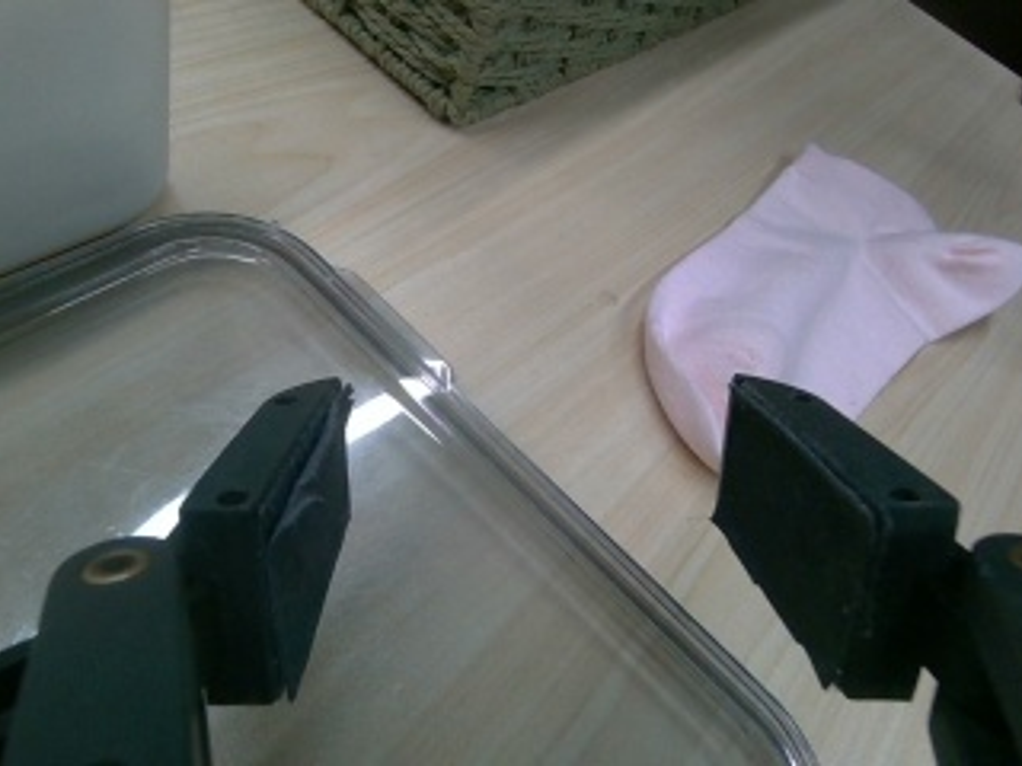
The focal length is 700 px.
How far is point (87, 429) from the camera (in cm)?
14.2
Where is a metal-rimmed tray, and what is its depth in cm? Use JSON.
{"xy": [14, 422], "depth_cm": 13.9}
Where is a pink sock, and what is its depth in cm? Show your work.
Position in the image: (809, 298)
Opposite edges: (751, 208), (883, 381)
Span in the image = sqrt((883 - 751)^2 + (381 - 208)^2) = 218 px
Real span ≈ 7.6 cm
Depth = focal length * real span / span in the image = 700 * 7.6 / 218 = 24.4 cm
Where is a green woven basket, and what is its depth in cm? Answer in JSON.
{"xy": [477, 55], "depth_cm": 20.9}
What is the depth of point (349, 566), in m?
0.143
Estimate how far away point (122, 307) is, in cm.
15.9
